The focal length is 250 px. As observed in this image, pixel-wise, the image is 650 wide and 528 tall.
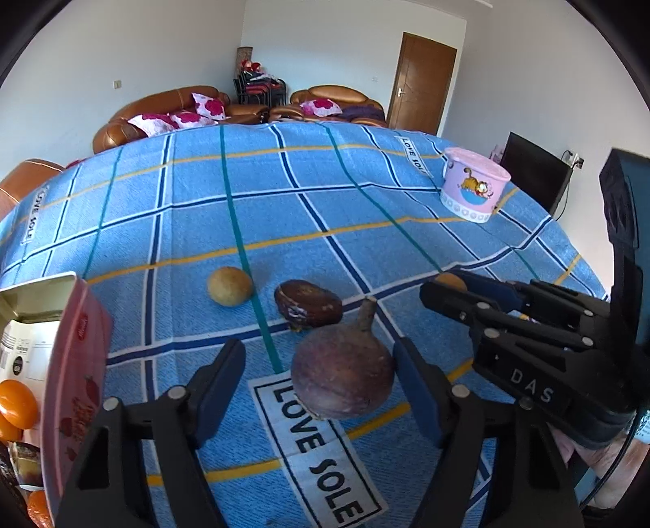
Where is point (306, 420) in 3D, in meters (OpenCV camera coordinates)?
(-0.006, 0.074, 0.113)

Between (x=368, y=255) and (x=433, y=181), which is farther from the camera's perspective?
(x=433, y=181)

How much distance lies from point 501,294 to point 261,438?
0.536 feet

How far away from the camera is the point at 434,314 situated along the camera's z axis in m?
0.167

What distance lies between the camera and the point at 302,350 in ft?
0.336

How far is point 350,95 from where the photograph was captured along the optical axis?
2825mm

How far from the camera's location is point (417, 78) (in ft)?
8.880

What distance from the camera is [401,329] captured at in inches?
6.25

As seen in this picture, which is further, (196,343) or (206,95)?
(206,95)

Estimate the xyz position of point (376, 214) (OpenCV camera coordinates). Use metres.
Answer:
(0.063, -0.068, 0.256)

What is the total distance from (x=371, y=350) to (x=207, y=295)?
0.387 feet

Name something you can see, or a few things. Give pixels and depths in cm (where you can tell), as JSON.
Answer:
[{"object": "pale round fruit", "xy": [230, 286], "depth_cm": 14.7}, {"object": "dark brown fruit", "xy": [309, 303], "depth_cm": 13.6}, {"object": "pink tin", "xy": [77, 366]}, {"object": "purple stemmed fruit", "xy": [343, 376], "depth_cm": 9.1}]

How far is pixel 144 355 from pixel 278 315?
0.305 ft

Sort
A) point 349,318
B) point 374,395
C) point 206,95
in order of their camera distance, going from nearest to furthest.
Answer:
point 374,395 < point 349,318 < point 206,95

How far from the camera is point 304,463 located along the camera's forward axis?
0.096 m

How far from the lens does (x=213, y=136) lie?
27.6cm

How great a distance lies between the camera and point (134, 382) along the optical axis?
0.107m

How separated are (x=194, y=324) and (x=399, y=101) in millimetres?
4261
